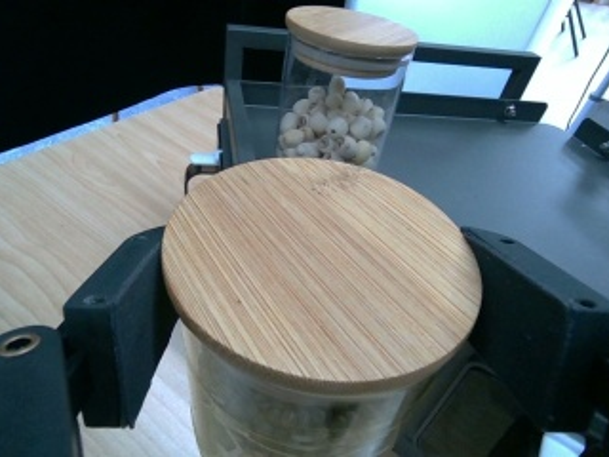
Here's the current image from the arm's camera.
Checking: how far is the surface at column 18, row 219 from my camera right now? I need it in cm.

Estimated at 35.8 cm.

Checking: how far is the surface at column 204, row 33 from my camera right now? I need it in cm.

Estimated at 135.7 cm.

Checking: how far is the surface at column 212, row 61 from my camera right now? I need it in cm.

Estimated at 144.4 cm.

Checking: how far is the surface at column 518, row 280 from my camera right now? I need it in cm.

Estimated at 7.9 cm.

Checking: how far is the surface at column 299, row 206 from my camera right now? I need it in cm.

Estimated at 9.4 cm.

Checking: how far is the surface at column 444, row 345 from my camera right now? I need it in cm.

Estimated at 7.1 cm.

